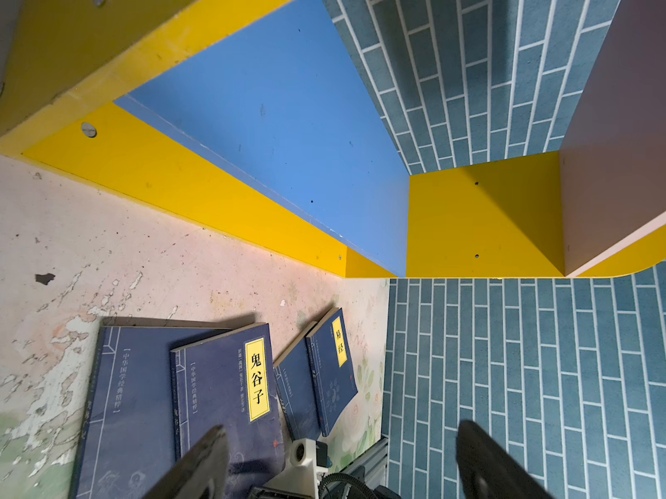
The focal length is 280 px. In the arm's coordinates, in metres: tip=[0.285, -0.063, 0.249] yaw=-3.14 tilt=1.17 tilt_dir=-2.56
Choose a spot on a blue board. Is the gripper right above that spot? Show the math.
Blue board: at (267, 104)
Spot straight below the gripper: (38, 362)
Error right in the image ≈ 0.066 m
Error up in the image ≈ 0.173 m
Image right, in the arm's axes = (cos(yaw), sin(yaw)) = (cos(-3.14), sin(-3.14)) = (-1.000, -0.002)
Image up, in the arm's axes = (-sin(yaw), cos(yaw)) = (0.002, -1.000)
Move = error right × image right + error up × image up = 0.066 × (-1.000, -0.002) + 0.173 × (0.002, -1.000) = (-0.066, -0.173) m
Goal = tip + move = (0.285, -0.063) + (-0.066, -0.173) = (0.219, -0.236) m
Length of the move = √((-0.066)² + (-0.173)²) = 0.185 m
Lined up (within 0.02 m)? 0.185 ≥ 0.02, so no
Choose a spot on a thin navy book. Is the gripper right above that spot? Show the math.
Thin navy book: at (292, 364)
Spot straight below the gripper: (38, 362)
Error right in the image ≈ 0.284 m
Error up in the image ≈ -0.061 m
Image right, in the arm's axes = (cos(yaw), sin(yaw)) = (cos(-3.14), sin(-3.14)) = (-1.000, -0.002)
Image up, in the arm's axes = (-sin(yaw), cos(yaw)) = (0.002, -1.000)
Move = error right × image right + error up × image up = 0.284 × (-1.000, -0.002) + (-0.061) × (0.002, -1.000) = (-0.284, 0.060) m
Goal = tip + move = (0.285, -0.063) + (-0.284, 0.060) = (0.001, -0.003) m
Length of the move = √((-0.284)² + 0.060²) = 0.290 m
Lined up (within 0.02 m)? 0.290 ≥ 0.02, so no
